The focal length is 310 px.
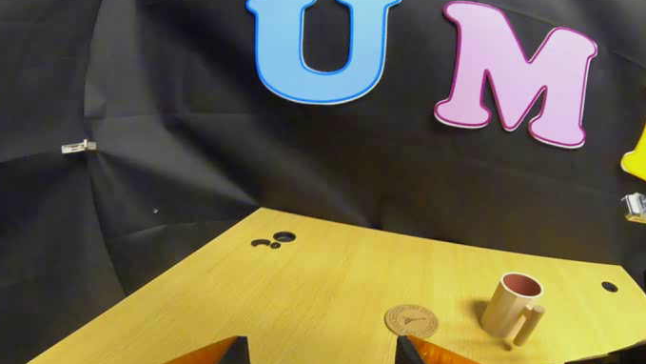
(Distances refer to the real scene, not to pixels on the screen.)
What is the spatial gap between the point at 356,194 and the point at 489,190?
1.036 ft

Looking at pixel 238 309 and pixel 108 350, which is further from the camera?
pixel 238 309

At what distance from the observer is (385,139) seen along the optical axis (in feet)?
2.123

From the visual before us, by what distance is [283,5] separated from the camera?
22.12 inches

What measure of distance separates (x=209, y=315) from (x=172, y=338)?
75mm

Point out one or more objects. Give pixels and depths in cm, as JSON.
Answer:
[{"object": "wooden desktop", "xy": [299, 304], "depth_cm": 45.1}, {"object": "round coaster", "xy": [411, 320], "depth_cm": 42.4}, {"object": "beige cup", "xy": [510, 304], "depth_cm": 36.5}]

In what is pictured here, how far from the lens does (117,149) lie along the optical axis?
25.85 inches

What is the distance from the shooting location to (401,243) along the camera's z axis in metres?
0.689

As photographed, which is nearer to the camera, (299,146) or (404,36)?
(404,36)

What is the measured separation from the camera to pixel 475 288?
518 mm

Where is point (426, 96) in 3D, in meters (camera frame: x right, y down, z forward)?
(0.211, -0.202, 0.582)

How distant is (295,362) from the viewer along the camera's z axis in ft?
1.077

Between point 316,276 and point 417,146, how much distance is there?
1.219 ft

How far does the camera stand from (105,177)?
25.57 inches

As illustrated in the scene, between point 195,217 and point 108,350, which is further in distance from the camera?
point 195,217

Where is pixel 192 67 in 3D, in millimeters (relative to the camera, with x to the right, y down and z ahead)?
(-324, -332, 667)

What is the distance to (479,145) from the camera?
58.8cm

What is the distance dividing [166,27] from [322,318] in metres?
0.849
